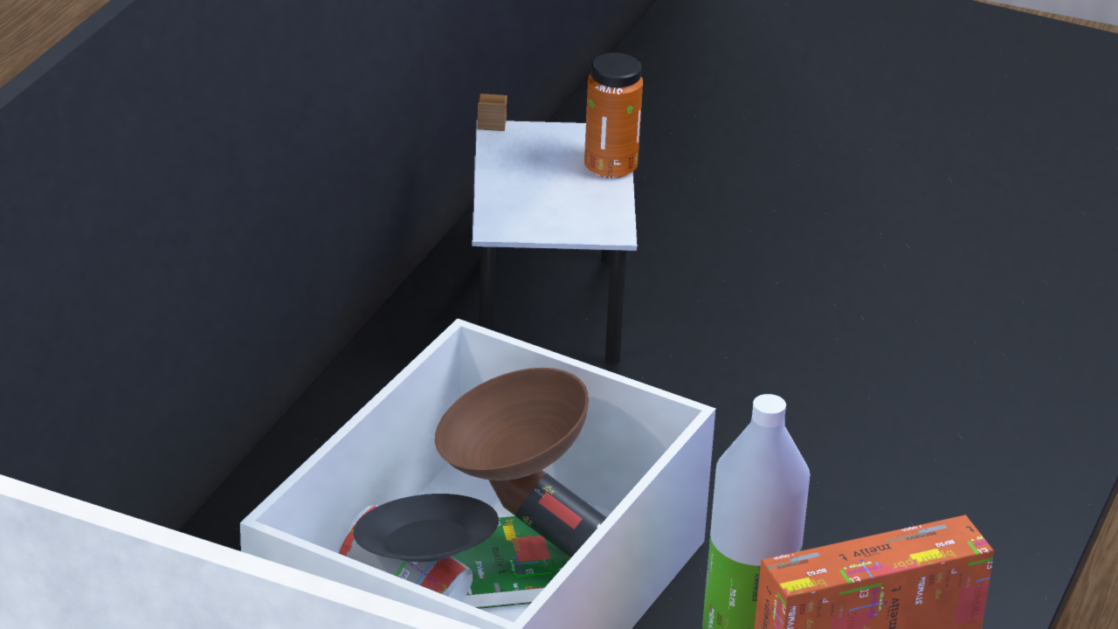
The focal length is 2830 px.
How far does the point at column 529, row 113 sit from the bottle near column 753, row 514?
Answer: 116 cm
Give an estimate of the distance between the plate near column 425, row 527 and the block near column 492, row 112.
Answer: 67 cm
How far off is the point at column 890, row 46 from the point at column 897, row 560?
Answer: 150 cm
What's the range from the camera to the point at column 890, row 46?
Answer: 383 cm
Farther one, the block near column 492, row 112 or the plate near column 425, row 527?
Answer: the block
